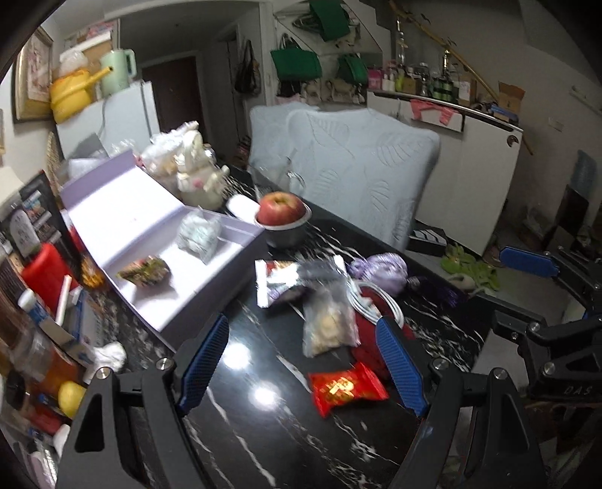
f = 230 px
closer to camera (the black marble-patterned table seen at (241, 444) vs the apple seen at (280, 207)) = the black marble-patterned table
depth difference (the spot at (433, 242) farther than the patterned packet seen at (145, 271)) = 103.2 centimeters
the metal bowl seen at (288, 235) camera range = 37.4 centimeters
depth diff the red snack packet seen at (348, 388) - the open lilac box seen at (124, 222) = -17.1 centimeters
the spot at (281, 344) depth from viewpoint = 26.5 centimeters
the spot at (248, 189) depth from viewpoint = 61.3 centimeters
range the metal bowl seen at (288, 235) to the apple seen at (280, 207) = 4.8 centimeters
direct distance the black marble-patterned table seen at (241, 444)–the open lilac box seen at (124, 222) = 43.4 centimeters
